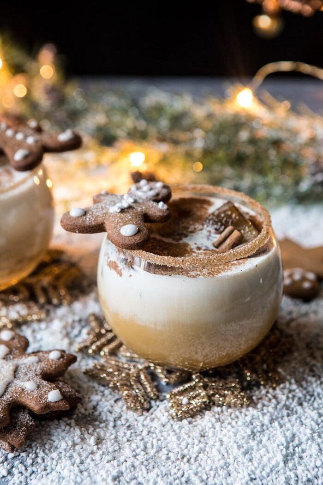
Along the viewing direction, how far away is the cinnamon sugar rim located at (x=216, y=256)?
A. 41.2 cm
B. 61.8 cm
A
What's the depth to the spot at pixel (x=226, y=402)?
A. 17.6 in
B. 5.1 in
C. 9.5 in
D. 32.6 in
A
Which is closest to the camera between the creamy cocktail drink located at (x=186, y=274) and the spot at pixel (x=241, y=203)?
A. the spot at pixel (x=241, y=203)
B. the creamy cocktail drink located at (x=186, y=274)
B
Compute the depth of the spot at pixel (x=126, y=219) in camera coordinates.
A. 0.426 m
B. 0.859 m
A
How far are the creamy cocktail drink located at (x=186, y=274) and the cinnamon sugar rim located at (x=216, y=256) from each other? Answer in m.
0.017 m
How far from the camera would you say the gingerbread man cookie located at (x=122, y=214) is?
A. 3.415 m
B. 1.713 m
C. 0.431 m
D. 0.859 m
C
